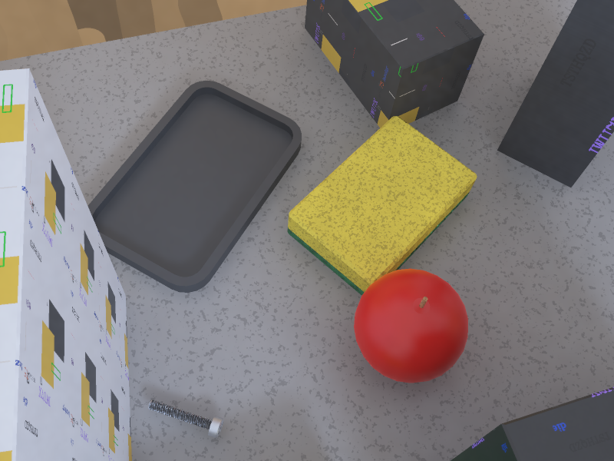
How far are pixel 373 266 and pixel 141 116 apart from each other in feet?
0.663

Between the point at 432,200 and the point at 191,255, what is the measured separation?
15.9 centimetres

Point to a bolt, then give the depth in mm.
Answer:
[189,417], 396 mm

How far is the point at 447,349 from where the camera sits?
1.250 feet

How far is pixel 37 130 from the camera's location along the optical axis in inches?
9.99

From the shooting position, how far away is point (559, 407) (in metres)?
0.218

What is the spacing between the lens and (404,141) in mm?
473

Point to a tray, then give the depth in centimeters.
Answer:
(195, 185), 47.3 centimeters

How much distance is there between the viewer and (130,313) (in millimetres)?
431

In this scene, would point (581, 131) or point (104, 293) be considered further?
point (581, 131)

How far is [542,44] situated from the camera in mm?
557

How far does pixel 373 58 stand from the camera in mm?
472

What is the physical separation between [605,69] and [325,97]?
19.5 centimetres

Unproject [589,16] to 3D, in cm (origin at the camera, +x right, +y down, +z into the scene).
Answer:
(15.4, -11.6, 38.3)

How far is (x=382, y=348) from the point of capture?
383 millimetres

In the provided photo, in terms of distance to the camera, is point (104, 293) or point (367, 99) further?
point (367, 99)

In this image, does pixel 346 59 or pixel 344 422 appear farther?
pixel 346 59

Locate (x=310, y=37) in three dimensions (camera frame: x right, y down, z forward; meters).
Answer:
(0.003, -0.150, 0.545)

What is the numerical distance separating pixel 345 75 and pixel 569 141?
0.165 m

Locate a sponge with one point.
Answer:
(380, 204)
